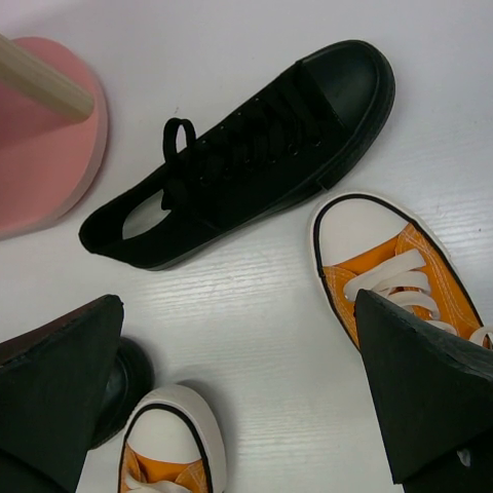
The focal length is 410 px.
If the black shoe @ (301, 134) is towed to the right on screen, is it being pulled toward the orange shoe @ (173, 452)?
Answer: no
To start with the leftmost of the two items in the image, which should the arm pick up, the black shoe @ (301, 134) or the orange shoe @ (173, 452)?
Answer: the orange shoe
